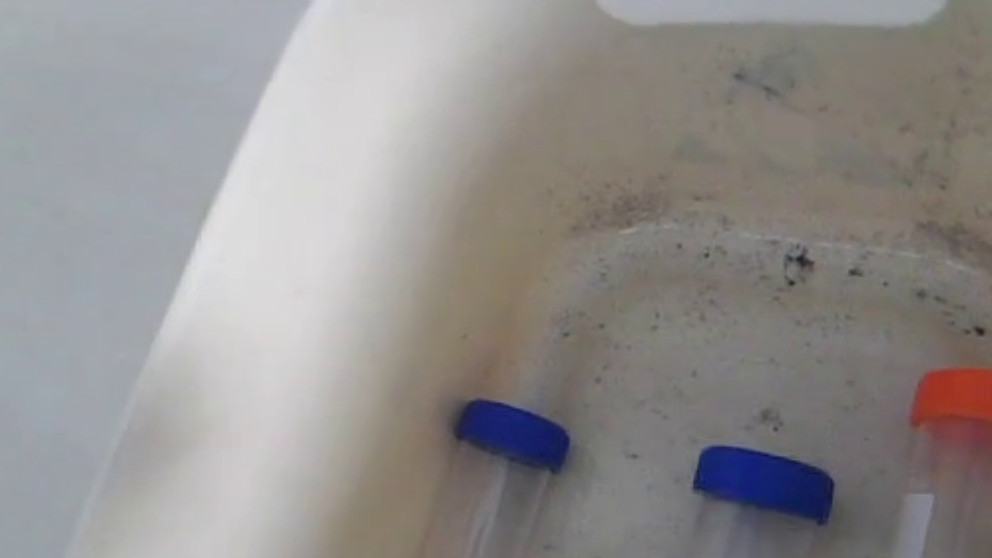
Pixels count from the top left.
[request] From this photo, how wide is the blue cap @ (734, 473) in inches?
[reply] 0.5
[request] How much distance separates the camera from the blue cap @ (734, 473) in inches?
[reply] 10.0
